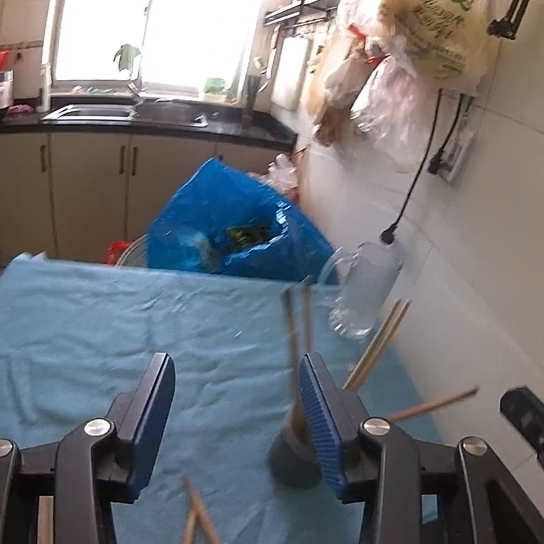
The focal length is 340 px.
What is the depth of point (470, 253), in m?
0.514
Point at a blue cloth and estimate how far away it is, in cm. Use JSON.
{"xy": [61, 337], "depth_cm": 43.6}
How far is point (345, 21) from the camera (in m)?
0.658
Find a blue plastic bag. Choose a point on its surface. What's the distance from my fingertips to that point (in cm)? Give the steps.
Where the fingertips would meet: at (236, 362), depth ≈ 13.1 cm
Blue plastic bag: at (196, 234), depth ≈ 83.4 cm
Forward = object depth − fingertip depth = 83.4 − 13.1 = 70.3 cm
Right of the fingertips ≈ -10.1 cm
Down from the fingertips ≈ -13.1 cm
Distance = √(forward² + right² + down²) = √(70.3² + (-10.1)² + (-13.1)²) = 72.2 cm
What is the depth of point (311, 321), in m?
0.582
